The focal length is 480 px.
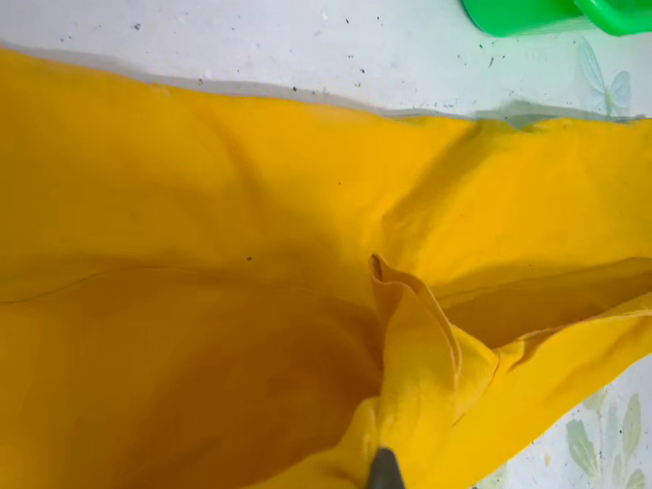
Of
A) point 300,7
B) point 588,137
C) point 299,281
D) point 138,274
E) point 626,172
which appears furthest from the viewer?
point 626,172

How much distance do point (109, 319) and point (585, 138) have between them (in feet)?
1.226

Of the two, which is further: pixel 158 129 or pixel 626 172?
pixel 626 172

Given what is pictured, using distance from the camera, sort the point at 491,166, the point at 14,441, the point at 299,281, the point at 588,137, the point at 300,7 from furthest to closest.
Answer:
the point at 588,137 → the point at 491,166 → the point at 300,7 → the point at 299,281 → the point at 14,441

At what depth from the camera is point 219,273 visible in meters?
0.215

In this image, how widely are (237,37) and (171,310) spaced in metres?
0.128

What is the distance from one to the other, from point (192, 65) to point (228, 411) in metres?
0.145

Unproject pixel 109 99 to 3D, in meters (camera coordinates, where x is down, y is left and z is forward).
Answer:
(-0.052, 0.081, 0.189)

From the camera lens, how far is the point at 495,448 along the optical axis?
0.292 m

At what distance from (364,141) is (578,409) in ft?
0.879

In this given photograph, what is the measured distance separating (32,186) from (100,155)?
0.024m

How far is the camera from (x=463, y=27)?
13.40 inches

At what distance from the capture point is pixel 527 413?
303mm

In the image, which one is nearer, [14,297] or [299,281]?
[14,297]

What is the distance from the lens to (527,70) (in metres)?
0.382

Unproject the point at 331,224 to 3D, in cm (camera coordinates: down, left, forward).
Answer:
(-1.1, -0.4, 25.3)

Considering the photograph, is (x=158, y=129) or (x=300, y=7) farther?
(x=300, y=7)

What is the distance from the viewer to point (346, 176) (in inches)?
10.19

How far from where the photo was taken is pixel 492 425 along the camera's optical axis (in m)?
0.283

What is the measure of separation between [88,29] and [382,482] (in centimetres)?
20.1

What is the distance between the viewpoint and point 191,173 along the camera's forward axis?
0.207m

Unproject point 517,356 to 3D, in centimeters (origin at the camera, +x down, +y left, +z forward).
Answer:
(5.8, -10.9, 27.2)

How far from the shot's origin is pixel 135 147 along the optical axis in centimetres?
19.3
